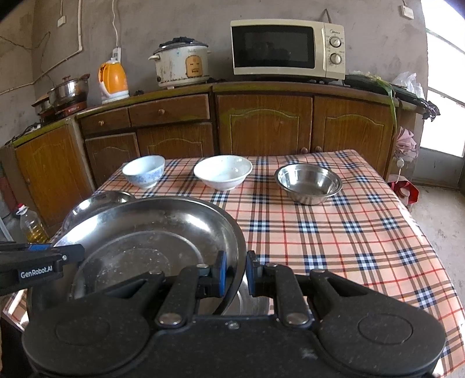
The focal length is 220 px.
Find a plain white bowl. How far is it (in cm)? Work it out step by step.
Location: (223, 172)
Edge pixels: (193, 172), (250, 172)
Size in pixels = 250 − 193 = 57 px
True size ≈ 14.8 cm
Depth = focal length × true size ÷ size in pixels = 220 × 14.8 ÷ 57 = 57.1 cm
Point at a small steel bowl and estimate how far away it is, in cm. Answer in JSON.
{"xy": [309, 184], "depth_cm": 55.5}
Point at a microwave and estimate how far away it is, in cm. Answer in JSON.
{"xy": [296, 47], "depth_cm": 67.5}
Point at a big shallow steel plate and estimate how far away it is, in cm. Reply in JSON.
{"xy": [155, 234], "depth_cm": 20.8}
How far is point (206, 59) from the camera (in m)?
0.911
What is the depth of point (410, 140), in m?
0.835
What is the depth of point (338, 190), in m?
0.463
